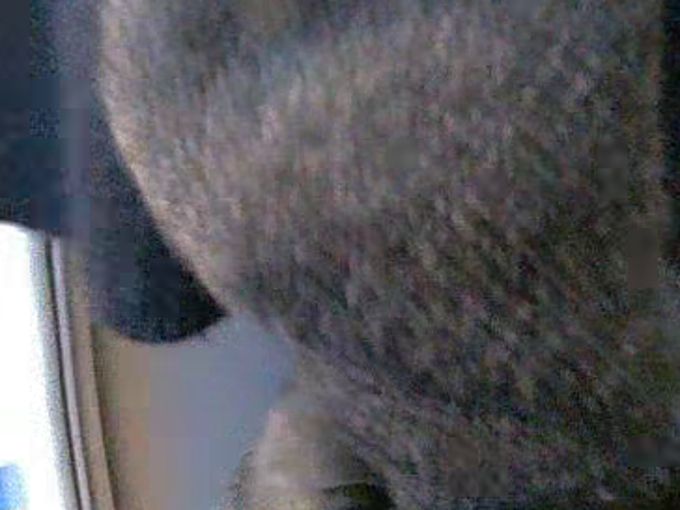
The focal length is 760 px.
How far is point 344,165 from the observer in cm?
5.2

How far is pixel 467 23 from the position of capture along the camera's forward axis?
5.1 centimetres

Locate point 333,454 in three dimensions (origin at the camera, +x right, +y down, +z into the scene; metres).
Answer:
(-0.001, 0.015, 0.057)

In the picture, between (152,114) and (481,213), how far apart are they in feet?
0.082

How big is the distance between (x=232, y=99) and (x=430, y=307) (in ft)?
0.066

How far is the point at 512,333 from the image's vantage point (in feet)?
0.169

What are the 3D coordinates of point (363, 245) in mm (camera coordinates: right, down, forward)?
(2, -1, 52)

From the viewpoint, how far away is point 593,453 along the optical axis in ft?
0.176

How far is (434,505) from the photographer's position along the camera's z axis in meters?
0.055

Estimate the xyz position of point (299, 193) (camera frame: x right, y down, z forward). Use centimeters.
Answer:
(-0.3, -0.4, 5.2)

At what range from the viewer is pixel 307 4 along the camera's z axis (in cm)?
5.3

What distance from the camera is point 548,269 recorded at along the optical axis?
51 millimetres

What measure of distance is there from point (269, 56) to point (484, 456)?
1.28 inches

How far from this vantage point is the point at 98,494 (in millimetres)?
196

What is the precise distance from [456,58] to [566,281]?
17mm

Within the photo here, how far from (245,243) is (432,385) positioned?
0.054ft

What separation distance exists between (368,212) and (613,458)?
0.026m

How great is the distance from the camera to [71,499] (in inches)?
7.75
